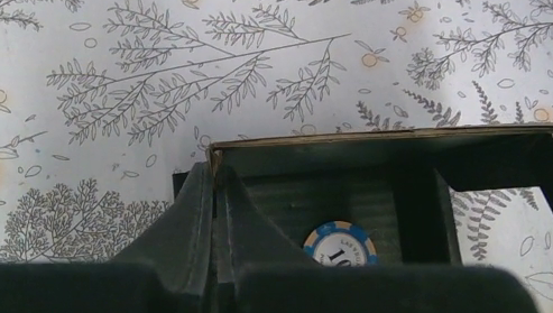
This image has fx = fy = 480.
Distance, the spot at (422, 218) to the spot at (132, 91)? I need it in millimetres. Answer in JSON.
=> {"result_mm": 162}
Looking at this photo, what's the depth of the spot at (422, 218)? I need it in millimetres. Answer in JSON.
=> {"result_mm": 251}
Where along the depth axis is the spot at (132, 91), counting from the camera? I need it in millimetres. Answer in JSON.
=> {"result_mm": 250}
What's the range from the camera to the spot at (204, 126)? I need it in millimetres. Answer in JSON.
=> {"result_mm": 255}
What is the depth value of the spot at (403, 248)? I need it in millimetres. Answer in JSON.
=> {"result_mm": 260}
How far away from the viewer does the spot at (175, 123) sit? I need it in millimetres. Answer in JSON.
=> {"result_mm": 252}
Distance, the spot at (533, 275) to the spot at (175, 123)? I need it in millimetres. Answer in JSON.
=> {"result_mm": 208}
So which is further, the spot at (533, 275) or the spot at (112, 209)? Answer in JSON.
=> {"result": "spot at (533, 275)"}
